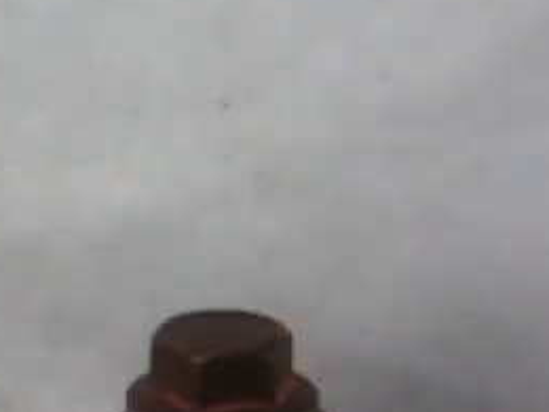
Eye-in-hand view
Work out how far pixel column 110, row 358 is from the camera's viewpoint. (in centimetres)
About 14.6 centimetres from the camera.

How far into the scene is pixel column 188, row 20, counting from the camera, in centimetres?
Depth: 13.9 centimetres.

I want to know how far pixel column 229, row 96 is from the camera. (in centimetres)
The depth is 14.1 centimetres.

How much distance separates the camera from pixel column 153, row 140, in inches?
I'd say 5.6 inches.

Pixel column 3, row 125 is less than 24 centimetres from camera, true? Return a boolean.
true

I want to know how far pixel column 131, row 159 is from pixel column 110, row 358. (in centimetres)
Close to 2.8 centimetres.

